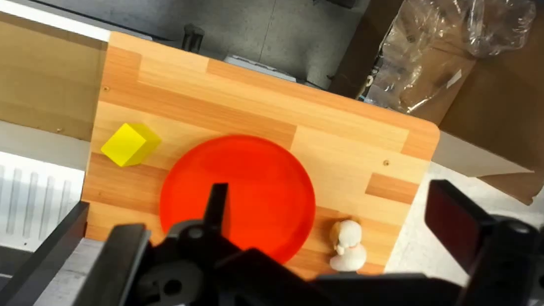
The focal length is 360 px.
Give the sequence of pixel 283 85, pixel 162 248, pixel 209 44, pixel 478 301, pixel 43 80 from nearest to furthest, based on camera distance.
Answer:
pixel 478 301 < pixel 162 248 < pixel 283 85 < pixel 43 80 < pixel 209 44

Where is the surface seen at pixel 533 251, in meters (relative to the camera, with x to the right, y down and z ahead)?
(0.073, 0.027, 0.102)

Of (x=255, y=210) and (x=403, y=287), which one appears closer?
(x=403, y=287)

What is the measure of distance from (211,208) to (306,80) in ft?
2.87

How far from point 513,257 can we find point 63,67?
0.52 m

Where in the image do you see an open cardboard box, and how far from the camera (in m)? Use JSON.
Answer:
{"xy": [516, 94], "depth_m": 0.809}

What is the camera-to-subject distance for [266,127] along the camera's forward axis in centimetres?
42.3

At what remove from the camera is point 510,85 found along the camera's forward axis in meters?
0.84

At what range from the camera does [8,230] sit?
0.43 metres

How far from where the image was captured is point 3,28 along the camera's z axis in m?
0.45

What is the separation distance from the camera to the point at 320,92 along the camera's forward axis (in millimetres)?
417

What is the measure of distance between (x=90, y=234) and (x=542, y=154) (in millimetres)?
780

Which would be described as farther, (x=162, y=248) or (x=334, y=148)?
(x=334, y=148)

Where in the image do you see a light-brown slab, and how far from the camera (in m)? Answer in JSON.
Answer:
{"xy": [347, 141], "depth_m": 0.438}

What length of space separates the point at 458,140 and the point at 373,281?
2.356 feet

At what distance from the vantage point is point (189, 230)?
11.3cm

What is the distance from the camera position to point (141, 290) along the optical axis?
99 millimetres

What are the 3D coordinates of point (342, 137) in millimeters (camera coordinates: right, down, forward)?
(85, -18, 436)

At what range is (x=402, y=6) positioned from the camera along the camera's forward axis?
66.4cm
